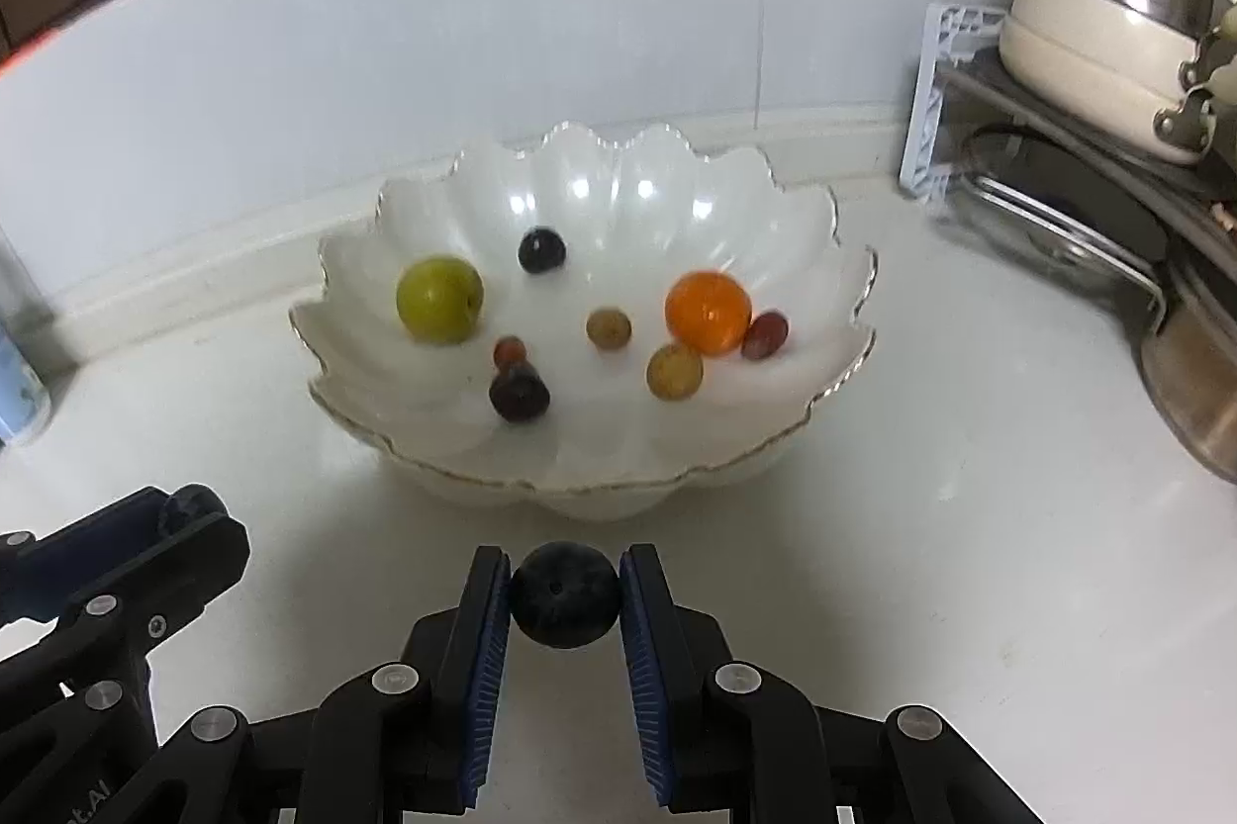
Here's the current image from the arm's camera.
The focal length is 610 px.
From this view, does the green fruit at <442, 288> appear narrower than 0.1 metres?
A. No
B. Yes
B
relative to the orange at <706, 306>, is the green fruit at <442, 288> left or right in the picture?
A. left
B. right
A
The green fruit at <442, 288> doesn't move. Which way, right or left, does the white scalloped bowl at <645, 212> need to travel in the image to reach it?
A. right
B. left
B
